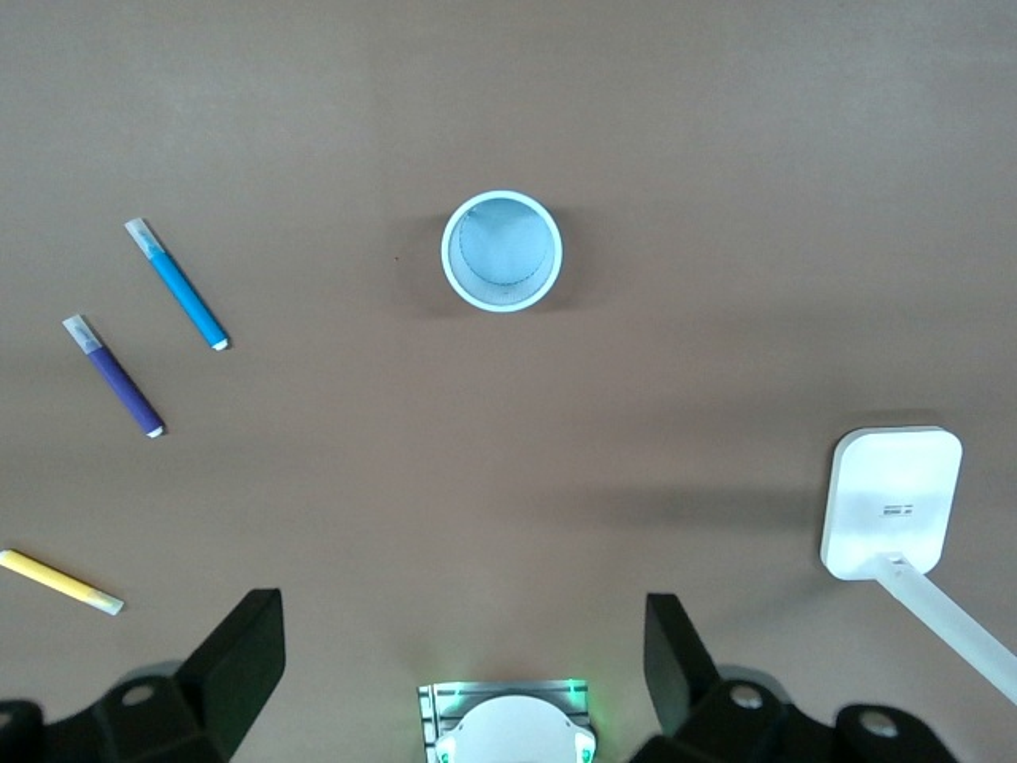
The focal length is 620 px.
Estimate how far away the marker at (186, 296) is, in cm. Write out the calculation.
Physical size ≈ 13.6 cm
Edges: (132, 220), (224, 348)
Size in pixels = √((224 − 132)² + (348 − 220)²) = 158 px
Distance from the camera = focal length × physical size / size in pixels = 620 × 13.6 / 158 = 53.4 cm
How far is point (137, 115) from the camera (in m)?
0.519
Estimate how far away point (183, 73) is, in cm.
50.9
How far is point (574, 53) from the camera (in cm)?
50.2
